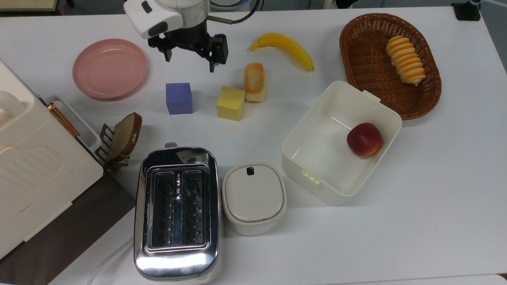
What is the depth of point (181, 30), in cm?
57.3
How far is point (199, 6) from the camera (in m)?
0.528
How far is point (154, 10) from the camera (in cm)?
52.3
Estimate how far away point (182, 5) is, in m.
0.509
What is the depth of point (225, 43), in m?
0.656
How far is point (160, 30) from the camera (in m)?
0.541
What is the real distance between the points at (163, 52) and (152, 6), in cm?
18.4
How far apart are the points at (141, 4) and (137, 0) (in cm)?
0.9
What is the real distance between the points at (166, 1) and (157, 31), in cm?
5.0
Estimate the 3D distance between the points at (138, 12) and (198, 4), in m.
0.091
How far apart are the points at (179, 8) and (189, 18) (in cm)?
2.6
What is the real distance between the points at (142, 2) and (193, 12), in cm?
7.7
